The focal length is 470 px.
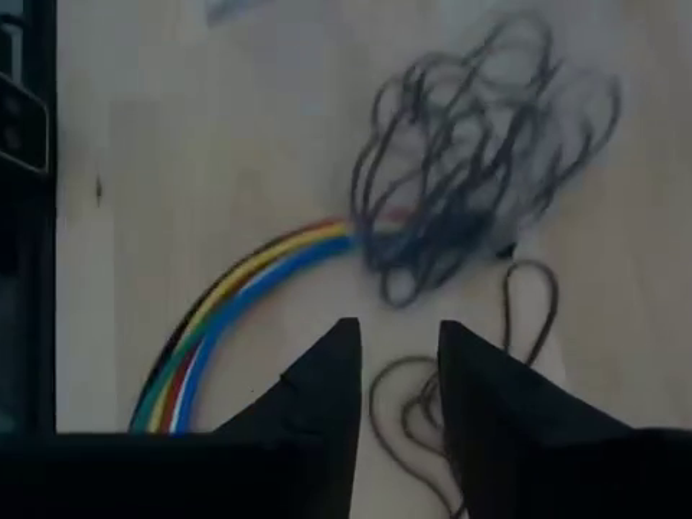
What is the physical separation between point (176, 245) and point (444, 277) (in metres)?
0.138

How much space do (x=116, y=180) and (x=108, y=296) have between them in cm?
6.3

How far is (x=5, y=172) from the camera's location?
0.227 meters

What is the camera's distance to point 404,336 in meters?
0.226

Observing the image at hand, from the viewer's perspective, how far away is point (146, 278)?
24.0cm

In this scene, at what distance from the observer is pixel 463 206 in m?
0.238

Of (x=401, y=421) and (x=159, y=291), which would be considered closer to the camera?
(x=401, y=421)

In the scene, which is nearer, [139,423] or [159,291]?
[139,423]

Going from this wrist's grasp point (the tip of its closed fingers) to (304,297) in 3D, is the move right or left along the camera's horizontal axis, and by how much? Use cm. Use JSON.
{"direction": "left", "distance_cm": 3.2}

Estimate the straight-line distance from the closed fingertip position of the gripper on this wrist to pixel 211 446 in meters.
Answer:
0.078

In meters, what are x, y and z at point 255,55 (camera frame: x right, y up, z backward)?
(-0.051, 0.116, -0.265)

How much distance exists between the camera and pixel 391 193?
9.53 inches

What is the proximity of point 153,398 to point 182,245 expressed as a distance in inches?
3.02

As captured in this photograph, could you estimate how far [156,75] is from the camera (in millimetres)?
266

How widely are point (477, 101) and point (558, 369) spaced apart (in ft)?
0.472

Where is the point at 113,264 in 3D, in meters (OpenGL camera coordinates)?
(-0.121, -0.003, -0.243)

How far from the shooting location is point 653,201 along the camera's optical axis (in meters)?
0.233

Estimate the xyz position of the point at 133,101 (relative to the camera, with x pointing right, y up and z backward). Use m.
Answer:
(-0.120, 0.089, -0.264)

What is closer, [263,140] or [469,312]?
[469,312]

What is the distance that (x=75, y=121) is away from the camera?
263 millimetres

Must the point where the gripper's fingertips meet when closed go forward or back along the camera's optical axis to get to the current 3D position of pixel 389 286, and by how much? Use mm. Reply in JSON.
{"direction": "forward", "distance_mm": 123}

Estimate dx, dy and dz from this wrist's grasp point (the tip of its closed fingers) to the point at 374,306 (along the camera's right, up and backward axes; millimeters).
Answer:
(2, -4, -121)

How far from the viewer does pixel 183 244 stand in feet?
0.798

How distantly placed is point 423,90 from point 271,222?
10.9 cm

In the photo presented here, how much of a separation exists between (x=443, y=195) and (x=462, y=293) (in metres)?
0.051
